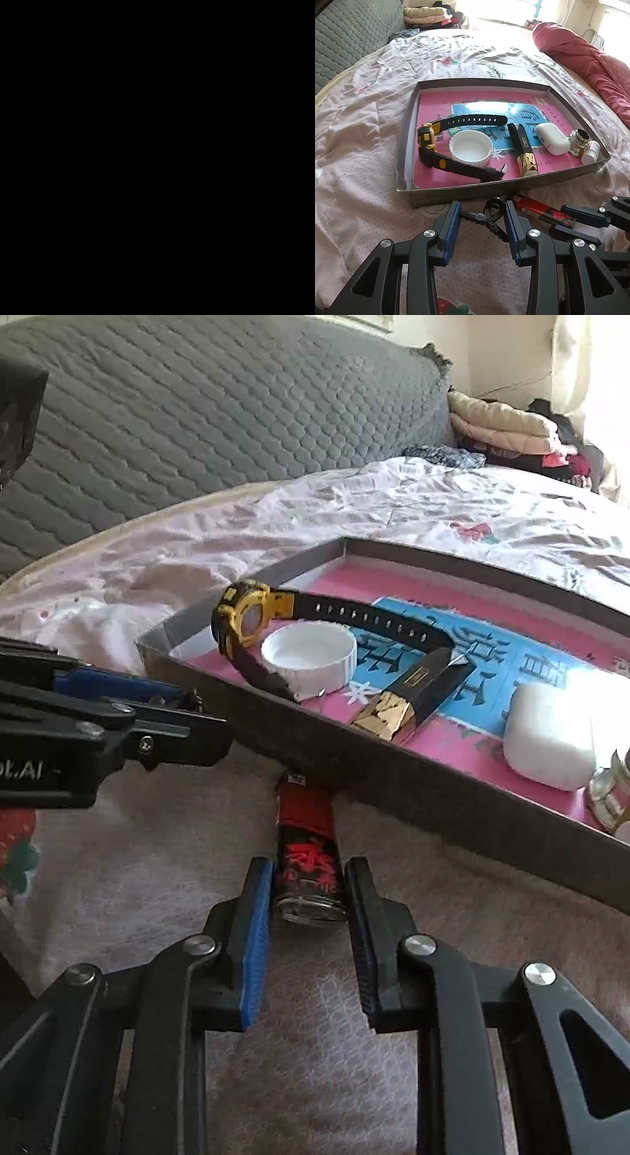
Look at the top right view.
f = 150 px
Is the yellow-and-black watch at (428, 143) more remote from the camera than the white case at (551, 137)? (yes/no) No
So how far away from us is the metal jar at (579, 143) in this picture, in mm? 185 mm
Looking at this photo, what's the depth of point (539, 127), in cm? 20.5 cm
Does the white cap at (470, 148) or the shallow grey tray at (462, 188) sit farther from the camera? The white cap
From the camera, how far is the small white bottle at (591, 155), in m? 0.172 m
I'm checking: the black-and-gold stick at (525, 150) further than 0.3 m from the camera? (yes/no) No
